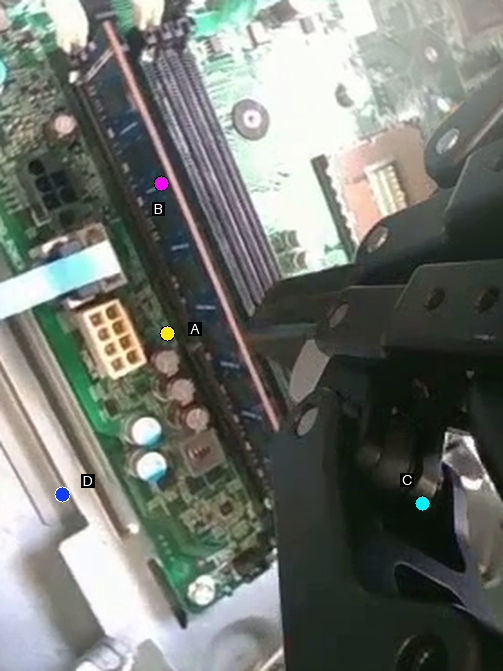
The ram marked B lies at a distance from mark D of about 9.3 centimetres.
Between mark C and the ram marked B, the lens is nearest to mark C.
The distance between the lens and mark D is 20.4 centimetres.
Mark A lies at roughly 19.8 centimetres from the camera.
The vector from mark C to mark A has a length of 10.9 centimetres.
